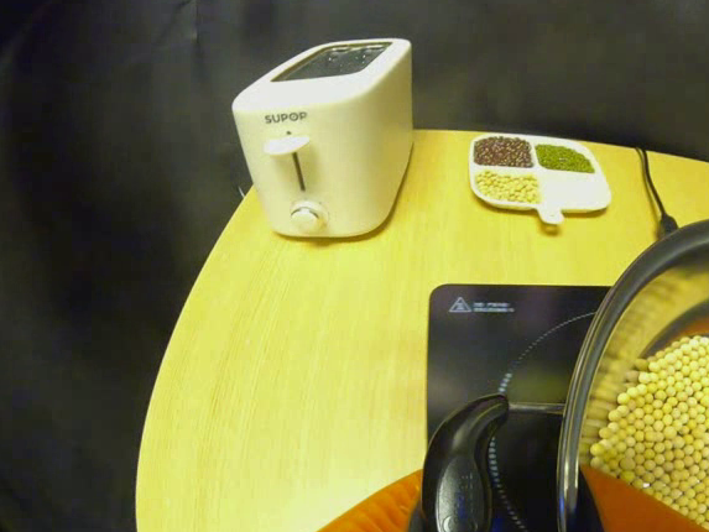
Question: Locate a white toaster and estimate the distance from the camera (inches).
Answer: (x=328, y=136), 11.4 in

Question: which one is more distant the surface at (x=376, y=303) or the black induction cooktop
Reply in plain English.
Answer: My answer is the surface at (x=376, y=303).

Question: I'd like to know which is nearer the camera: the black side handle or the surface at (x=380, y=292). Reply in plain English.
Answer: The closer one is the black side handle.

